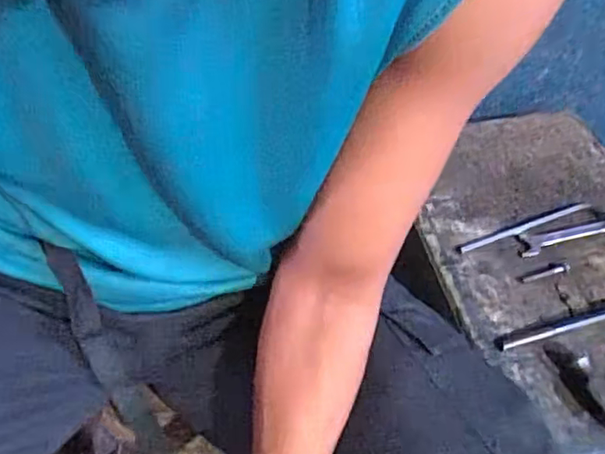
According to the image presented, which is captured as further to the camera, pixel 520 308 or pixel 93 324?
pixel 520 308

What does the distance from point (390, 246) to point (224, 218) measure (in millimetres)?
111

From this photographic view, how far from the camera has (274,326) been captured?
40.7 centimetres

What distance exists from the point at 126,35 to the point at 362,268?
0.209m

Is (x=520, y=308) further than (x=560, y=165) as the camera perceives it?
No

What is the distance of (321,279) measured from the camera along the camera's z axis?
0.386m

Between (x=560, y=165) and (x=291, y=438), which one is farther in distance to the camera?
(x=560, y=165)

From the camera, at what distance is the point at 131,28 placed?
24.7 centimetres

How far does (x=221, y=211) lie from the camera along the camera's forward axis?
36.1cm

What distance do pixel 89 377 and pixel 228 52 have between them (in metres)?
0.329

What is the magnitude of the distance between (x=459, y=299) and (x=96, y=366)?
0.382m

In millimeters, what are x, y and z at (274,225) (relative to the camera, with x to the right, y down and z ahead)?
(-18, -1, 364)

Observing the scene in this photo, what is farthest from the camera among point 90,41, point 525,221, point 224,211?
point 525,221

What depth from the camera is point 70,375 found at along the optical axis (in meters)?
0.474

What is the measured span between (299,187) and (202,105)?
7.4 cm

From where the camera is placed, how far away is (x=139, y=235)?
0.397 meters

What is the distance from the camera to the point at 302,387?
0.401 meters

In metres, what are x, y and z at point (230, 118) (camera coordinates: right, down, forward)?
(-0.037, -0.056, 0.287)

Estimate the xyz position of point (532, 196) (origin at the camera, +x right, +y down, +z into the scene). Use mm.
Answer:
(307, -41, 750)

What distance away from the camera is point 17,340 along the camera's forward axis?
0.471 meters

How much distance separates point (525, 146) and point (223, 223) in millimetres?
585

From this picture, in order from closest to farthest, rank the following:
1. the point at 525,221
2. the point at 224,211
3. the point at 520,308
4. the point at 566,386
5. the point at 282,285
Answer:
1. the point at 224,211
2. the point at 282,285
3. the point at 566,386
4. the point at 520,308
5. the point at 525,221

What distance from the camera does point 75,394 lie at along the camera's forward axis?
47.0 centimetres
